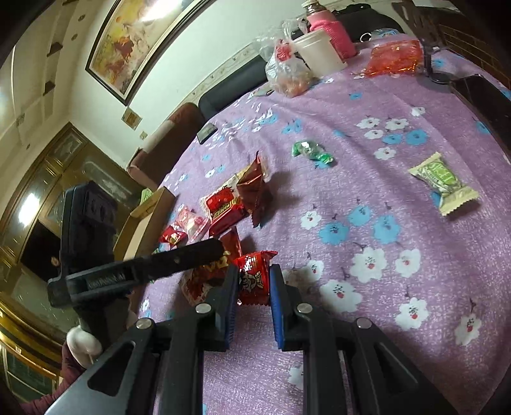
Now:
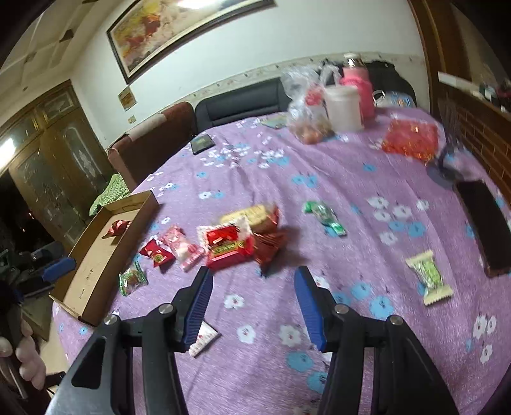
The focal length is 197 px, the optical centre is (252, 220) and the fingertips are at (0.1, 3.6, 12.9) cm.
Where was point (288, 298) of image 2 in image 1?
[280, 240]
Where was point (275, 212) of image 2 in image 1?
[266, 164]
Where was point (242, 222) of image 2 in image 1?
[233, 182]
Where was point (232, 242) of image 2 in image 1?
[228, 203]
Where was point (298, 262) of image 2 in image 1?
[289, 204]
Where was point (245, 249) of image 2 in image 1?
[238, 205]
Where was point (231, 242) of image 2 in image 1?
[227, 203]
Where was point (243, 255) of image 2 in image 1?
[237, 211]
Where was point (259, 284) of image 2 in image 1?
[255, 235]
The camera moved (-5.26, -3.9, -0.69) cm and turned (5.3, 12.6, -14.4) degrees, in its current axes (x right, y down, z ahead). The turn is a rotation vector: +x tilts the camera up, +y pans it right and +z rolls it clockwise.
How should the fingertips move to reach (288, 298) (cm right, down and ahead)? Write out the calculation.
Match in image 1: (280, 240)
Lens distortion: small
Corrected for the turn = (280, 240) rotated by (-5.3, -12.6, 14.4) degrees = (229, 259)
Parallax in x = 229 − 288 = -59 px
Pixels from centre = 229 − 252 = -23 px
Depth = (focal length × move right − pixels from centre × move ahead) ÷ parallax = (197 × (-5.26) − (-23) × (-0.69)) ÷ (-59) = (-1036.22 − 15.87) ÷ (-59) = -1052.09 ÷ (-59) = 17.8 cm
Right of the camera ≈ 3.5 cm
Down from the camera ≈ 7.5 cm
Offset = (right, down, depth) − fingertips = (3.5, 7.5, 17.8) − (0.1, 3.6, 12.9) = (3.4, 3.9, 4.9) cm
Is that point where the fingertips would close? no
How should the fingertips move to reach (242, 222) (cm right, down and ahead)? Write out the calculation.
Match in image 1: (233, 182)
Lens distortion: small
Corrected for the turn = (233, 182) rotated by (-5.3, -12.6, 14.4) degrees = (197, 190)
Parallax in x = 197 − 242 = -45 px
Pixels from centre = 197 − 252 = -55 px
Depth = (focal length × move right − pixels from centre × move ahead) ÷ parallax = (197 × (-5.26) − (-55) × (-0.69)) ÷ (-45) = (-1036.22 − 37.95) ÷ (-45) = -1074.17 ÷ (-45) = 23.9 cm
Right of the camera = (x − centre x) × depth ÷ focal length = (242 − 252) × 23.9 ÷ 197 = -1.2 cm
Down from the camera = (y − centre y) × depth ÷ focal length = (222 − 220) × 23.9 ÷ 197 = 0.2 cm
Offset = (right, down, depth) − fingertips = (-1.2, 0.2, 23.9) − (0.1, 3.6, 12.9) = (-1.3, -3.4, 11.0) cm
Is that point where the fingertips would close? no
